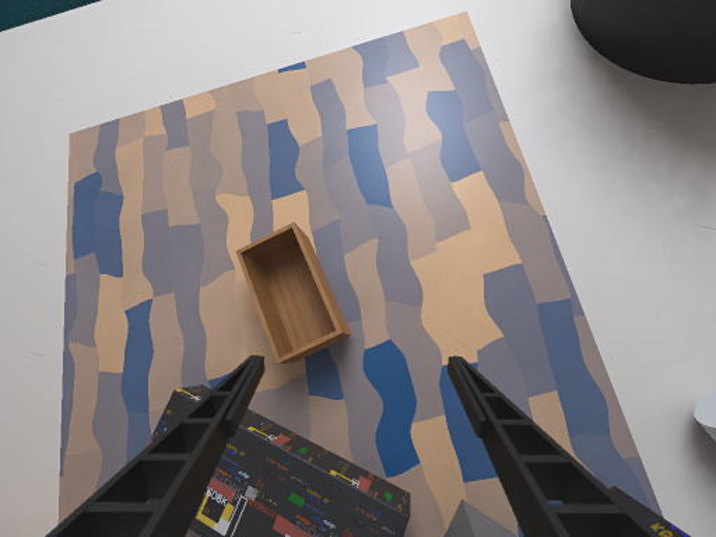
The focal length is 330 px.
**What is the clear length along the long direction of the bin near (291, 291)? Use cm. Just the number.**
7.9

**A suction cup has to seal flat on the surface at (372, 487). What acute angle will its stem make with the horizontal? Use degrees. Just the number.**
0

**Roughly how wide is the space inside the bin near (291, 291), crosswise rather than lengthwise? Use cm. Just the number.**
4.1

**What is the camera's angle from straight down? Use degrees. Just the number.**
16

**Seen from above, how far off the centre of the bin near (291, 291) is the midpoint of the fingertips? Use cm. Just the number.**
7.4

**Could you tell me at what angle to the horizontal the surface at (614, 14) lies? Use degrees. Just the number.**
77

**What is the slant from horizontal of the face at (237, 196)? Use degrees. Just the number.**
0

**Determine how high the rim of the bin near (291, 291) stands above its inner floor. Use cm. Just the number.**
3.1

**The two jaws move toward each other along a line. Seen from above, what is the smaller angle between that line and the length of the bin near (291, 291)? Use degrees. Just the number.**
65

